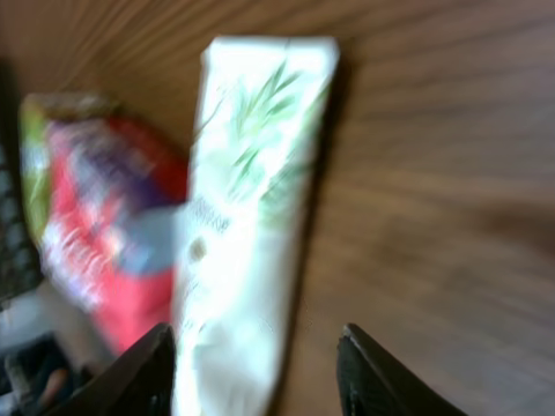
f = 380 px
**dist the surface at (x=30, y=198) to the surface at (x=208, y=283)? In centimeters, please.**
18.6 centimetres

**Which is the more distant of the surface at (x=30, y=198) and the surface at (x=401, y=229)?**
the surface at (x=30, y=198)

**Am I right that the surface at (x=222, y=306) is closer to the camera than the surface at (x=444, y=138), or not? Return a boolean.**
false

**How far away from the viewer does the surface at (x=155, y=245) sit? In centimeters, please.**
15.6 centimetres

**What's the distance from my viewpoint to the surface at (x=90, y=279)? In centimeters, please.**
18.4 centimetres

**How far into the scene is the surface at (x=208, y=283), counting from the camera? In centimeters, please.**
15.2 centimetres

